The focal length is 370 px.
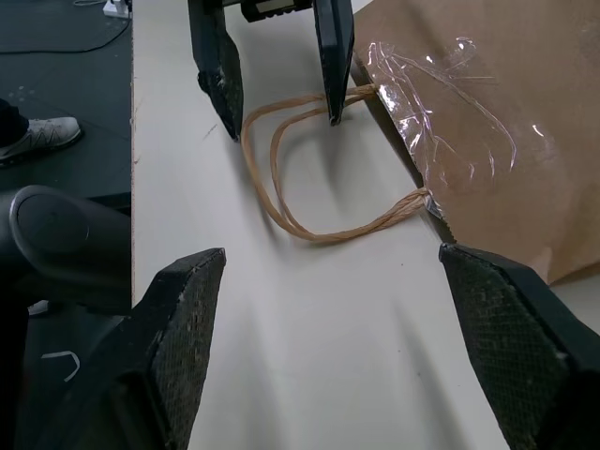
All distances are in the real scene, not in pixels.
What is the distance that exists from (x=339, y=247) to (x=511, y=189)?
0.08 meters

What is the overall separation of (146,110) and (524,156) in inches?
7.94

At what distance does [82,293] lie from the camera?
32.9 centimetres

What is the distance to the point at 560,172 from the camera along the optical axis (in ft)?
0.54

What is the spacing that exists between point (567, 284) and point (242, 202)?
156mm

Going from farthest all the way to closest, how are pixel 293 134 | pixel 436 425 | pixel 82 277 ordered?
pixel 82 277 → pixel 293 134 → pixel 436 425

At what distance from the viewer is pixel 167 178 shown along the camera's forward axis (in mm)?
191

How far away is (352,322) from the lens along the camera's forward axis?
161 millimetres

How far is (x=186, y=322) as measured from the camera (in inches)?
2.85

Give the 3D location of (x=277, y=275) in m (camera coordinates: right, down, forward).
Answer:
(-0.008, 0.023, 0.169)

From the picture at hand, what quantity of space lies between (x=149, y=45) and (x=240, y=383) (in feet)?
0.71

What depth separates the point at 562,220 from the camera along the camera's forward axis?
0.16 m

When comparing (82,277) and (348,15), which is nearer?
(348,15)

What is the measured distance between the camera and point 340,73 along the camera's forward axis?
163 mm

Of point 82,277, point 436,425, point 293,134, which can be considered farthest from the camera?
point 82,277

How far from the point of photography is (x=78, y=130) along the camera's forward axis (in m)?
1.18

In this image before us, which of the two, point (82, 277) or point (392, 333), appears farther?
point (82, 277)

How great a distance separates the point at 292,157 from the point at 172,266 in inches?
5.05

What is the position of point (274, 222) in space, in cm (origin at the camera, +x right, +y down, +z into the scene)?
(-1.0, -0.1, 18.2)

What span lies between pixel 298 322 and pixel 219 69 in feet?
0.37

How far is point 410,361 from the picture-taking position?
155mm

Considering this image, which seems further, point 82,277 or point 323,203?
point 82,277

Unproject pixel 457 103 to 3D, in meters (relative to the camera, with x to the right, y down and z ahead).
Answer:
(0.086, -0.065, 0.195)
